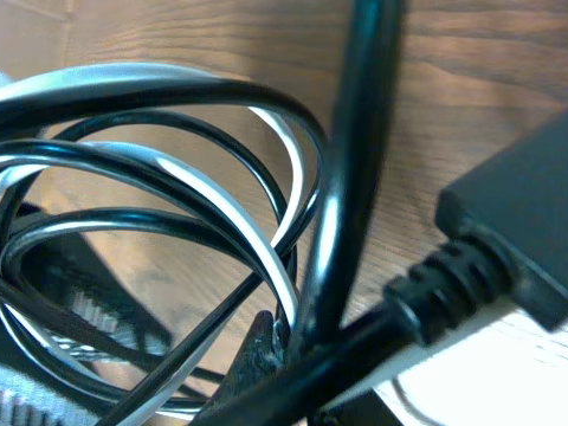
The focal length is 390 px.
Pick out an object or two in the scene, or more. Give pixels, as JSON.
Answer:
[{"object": "large black plug", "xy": [560, 213]}]

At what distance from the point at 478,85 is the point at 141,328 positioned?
0.611 ft

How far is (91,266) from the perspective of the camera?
0.172 m

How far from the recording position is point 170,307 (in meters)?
0.376

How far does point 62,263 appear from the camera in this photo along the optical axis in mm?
165

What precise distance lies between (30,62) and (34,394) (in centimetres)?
81.8

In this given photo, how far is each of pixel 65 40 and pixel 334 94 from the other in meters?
0.752

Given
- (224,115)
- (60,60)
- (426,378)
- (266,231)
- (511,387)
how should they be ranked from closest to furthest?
(511,387) < (426,378) < (266,231) < (224,115) < (60,60)

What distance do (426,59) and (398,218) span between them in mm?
81

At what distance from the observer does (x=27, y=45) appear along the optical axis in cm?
72.7

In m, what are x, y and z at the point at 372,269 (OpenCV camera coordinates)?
(0.048, 0.031, 0.210)

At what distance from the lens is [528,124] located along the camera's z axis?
0.158 metres

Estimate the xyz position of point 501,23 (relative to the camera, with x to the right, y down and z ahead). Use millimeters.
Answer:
(96, -84, 167)

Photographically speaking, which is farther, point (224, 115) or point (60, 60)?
point (60, 60)

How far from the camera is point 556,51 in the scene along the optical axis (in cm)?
15.2

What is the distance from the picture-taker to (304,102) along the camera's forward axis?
0.836 feet

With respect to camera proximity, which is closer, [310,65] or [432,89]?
[432,89]

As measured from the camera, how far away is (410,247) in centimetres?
19.4
